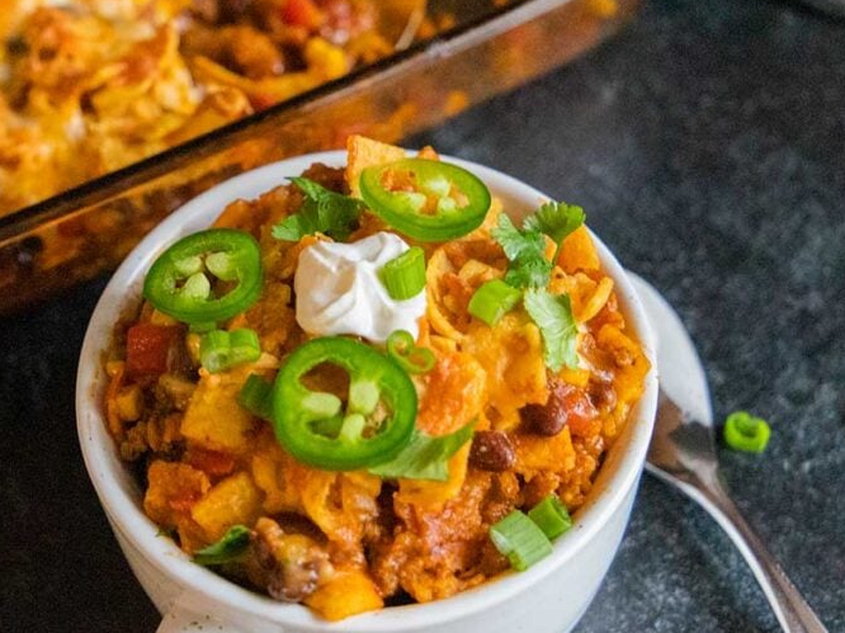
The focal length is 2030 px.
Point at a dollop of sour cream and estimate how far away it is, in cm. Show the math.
Location: (353, 291)
Opposite edges: (297, 273), (426, 310)
Apparent span = sqrt((426 - 297)^2 + (310 - 273)^2) = 134 px
Physical span: about 2.7 cm
Distance from the camera = focal length * physical span / apparent span = 2030 * 2.7 / 134 = 40.9 cm
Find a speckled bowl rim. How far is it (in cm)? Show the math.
Location: (294, 614)
Opposite edges: (76, 392), (637, 477)
Apparent span = sqrt((637 - 76)^2 + (477 - 392)^2) = 567 px
Physical span: about 11.9 cm
Distance from the camera = focal length * physical span / apparent span = 2030 * 11.9 / 567 = 42.6 cm
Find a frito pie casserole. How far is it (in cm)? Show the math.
Location: (373, 383)
Opposite edges: (112, 434), (633, 338)
Apparent span = sqrt((633 - 112)^2 + (434 - 338)^2) = 530 px
Physical span: about 11.0 cm
Distance from the camera = focal length * physical span / apparent span = 2030 * 11.0 / 530 = 42.1 cm
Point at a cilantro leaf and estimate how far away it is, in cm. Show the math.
Location: (426, 456)
Opposite edges: (372, 473), (476, 424)
Apparent span = sqrt((476 - 372)^2 + (473 - 424)^2) = 115 px
Physical span: about 2.3 cm
Distance from the camera = focal length * physical span / apparent span = 2030 * 2.3 / 115 = 40.6 cm
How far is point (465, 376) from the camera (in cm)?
41.4
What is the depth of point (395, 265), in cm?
41.6
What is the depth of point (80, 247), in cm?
51.7
